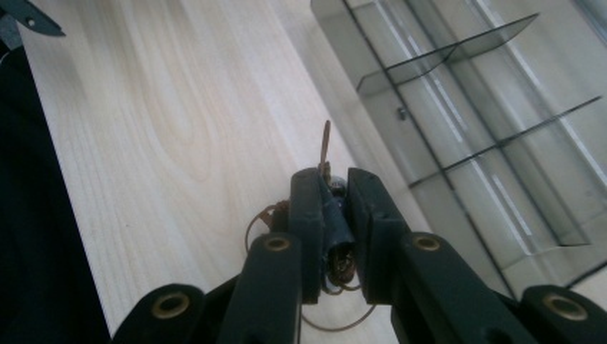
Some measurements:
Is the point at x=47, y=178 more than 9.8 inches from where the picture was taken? Nope
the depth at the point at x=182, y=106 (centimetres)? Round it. Roughly 17 centimetres
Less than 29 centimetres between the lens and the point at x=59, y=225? Yep
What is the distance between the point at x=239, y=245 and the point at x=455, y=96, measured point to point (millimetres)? Roughly 153 millimetres
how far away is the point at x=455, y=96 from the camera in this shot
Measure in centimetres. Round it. Roughly 19 centimetres
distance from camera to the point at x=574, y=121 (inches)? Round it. Roughly 8 inches
